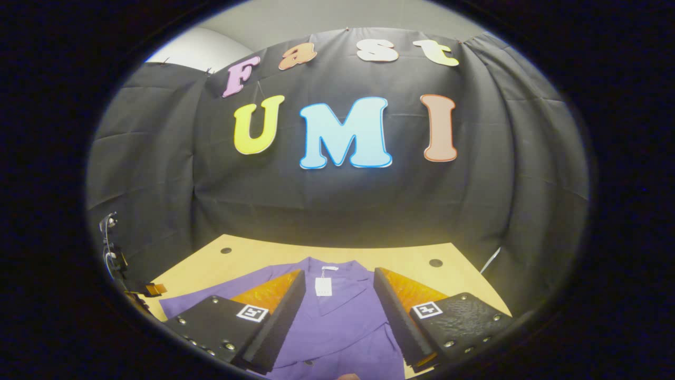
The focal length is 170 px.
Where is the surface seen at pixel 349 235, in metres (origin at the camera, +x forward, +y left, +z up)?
(0.661, -0.049, -0.185)

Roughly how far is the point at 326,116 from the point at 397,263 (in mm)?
647

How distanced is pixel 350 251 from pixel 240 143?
0.714 m

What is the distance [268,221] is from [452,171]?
81.7 cm

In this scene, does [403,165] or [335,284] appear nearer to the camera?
[335,284]

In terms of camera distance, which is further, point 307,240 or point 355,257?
point 307,240

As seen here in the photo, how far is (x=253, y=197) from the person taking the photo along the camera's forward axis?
0.701 metres

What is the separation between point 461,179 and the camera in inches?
21.32

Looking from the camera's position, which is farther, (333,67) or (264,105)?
(264,105)

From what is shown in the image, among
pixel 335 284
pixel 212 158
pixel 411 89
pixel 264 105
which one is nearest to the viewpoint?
pixel 335 284

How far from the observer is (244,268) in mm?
457

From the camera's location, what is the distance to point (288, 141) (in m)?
0.621

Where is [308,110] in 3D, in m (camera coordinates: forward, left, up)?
(0.578, 0.115, 0.373)

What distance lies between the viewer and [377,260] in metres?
0.535

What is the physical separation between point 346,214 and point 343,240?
134 millimetres

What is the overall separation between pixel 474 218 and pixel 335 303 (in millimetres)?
647

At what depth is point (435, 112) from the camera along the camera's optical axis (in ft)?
1.610

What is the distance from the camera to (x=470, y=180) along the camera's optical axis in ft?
1.736

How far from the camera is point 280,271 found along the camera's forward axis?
0.452 m

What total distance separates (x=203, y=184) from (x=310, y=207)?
679mm

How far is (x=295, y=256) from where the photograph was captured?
1.865ft

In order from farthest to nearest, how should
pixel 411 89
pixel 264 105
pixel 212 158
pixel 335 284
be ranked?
pixel 212 158, pixel 264 105, pixel 411 89, pixel 335 284

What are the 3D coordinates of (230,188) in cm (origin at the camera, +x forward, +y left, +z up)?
(71.6, 53.2, 3.5)
